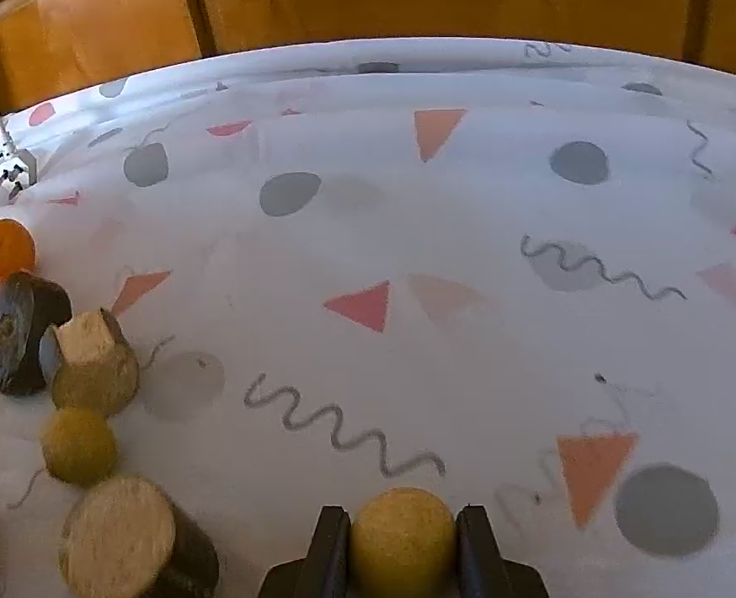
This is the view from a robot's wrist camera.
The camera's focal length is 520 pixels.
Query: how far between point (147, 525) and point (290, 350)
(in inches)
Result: About 3.2 inches
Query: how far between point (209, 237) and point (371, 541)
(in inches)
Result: About 6.5 inches
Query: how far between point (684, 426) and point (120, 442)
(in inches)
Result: About 7.0 inches
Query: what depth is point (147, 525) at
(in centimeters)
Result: About 10.2 centimeters
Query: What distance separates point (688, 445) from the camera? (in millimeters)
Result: About 127 millimeters
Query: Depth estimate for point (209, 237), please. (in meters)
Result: About 0.229 meters
